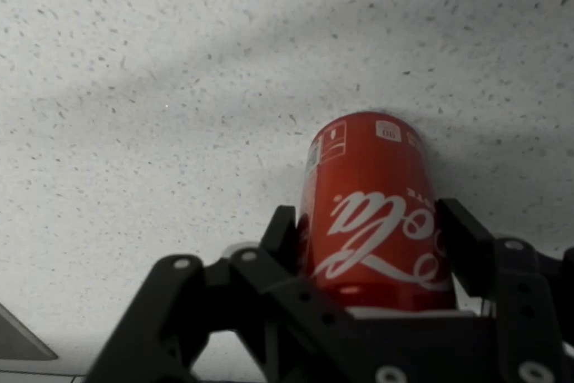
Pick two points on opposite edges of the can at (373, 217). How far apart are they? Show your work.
Physical size ≈ 5.1 cm
Edges: (301, 233), (434, 204)
Size in the image = √((434 - 301)² + (233 - 204)²) = 136 px
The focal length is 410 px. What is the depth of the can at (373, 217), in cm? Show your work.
Depth = focal length × physical size / size in the image = 410 × 5.1 / 136 = 15.4 cm
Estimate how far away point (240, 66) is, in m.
0.188
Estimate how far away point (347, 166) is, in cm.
15.7
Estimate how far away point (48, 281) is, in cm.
34.8
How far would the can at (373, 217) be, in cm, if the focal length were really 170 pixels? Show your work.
Depth = focal length × physical size / size in the image = 170 × 5.1 / 136 = 6.4 cm
